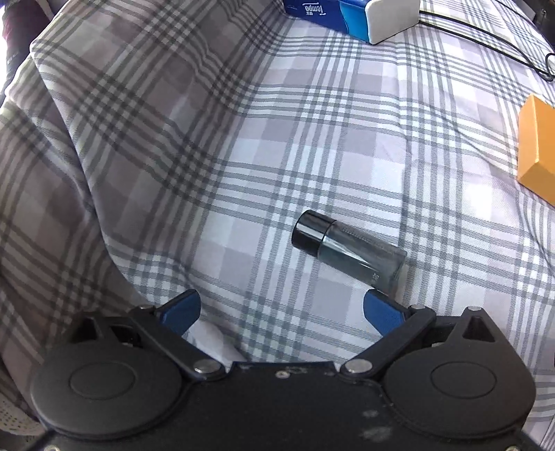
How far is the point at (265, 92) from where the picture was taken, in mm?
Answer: approximately 235 mm
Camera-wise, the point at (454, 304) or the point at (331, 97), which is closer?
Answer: the point at (454, 304)
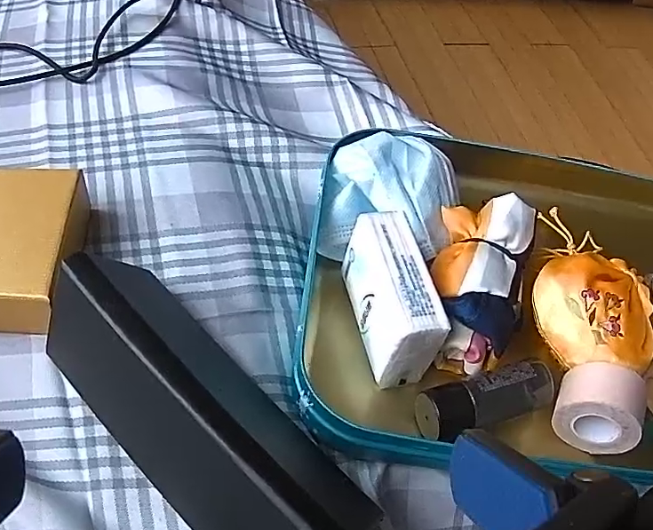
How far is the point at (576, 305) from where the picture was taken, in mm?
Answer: approximately 329 mm
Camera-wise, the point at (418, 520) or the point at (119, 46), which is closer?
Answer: the point at (418, 520)
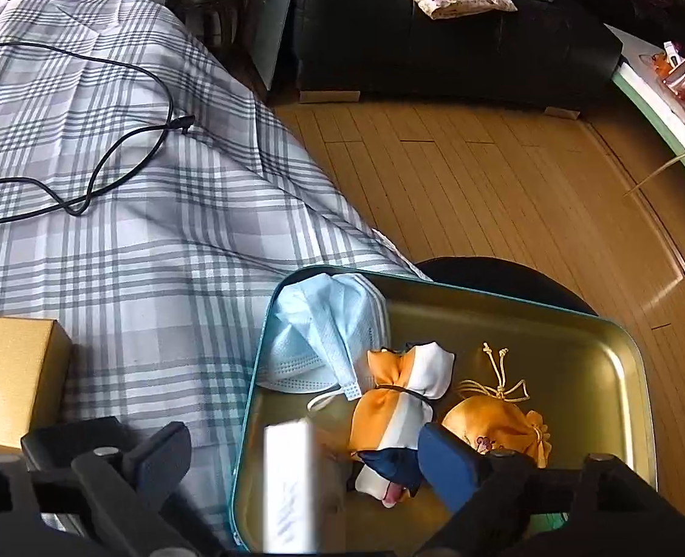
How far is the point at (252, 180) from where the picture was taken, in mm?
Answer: approximately 393 mm
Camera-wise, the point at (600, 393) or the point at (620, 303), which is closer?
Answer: the point at (600, 393)
